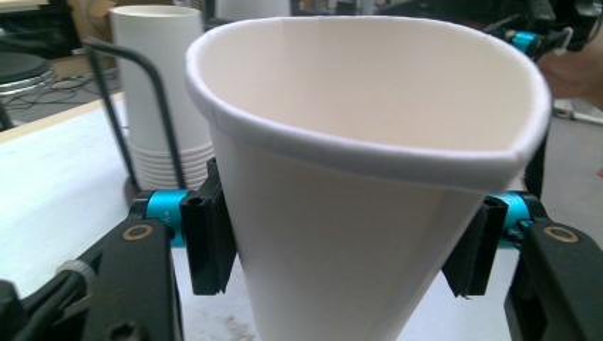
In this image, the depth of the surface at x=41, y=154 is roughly 308 millimetres.
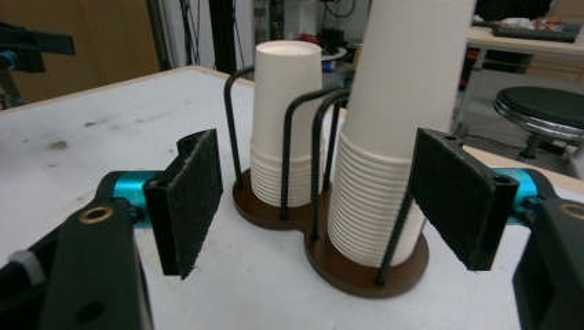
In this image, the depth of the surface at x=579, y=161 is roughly 1488 millimetres.
